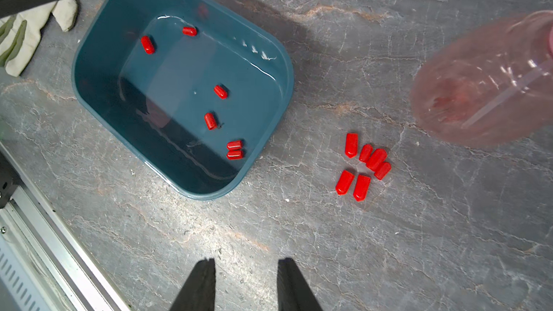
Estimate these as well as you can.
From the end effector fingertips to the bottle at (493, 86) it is 0.189 m.
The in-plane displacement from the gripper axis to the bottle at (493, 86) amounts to 0.157 m right and 0.045 m up.
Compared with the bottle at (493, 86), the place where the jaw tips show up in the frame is lower.
